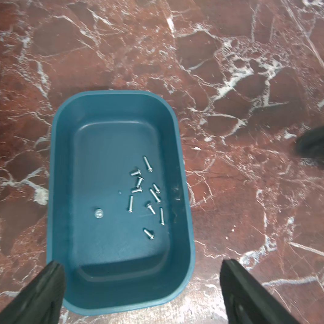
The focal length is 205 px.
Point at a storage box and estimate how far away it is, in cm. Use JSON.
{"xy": [103, 147], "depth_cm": 32.2}
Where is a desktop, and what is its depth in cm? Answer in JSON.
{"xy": [261, 64], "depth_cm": 41.2}
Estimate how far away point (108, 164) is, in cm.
31.6
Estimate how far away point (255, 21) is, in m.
0.443
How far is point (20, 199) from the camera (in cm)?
29.1
